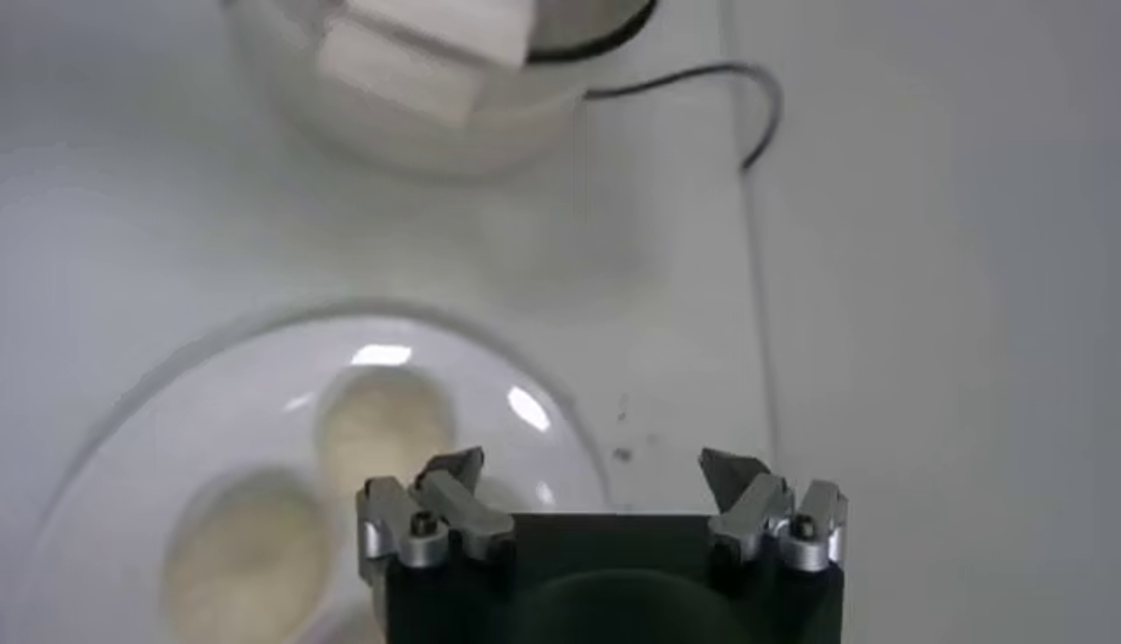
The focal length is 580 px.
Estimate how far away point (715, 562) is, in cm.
14.5
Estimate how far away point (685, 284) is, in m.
0.499
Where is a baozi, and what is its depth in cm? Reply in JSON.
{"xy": [384, 433], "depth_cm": 36.6}
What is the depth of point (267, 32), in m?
0.364
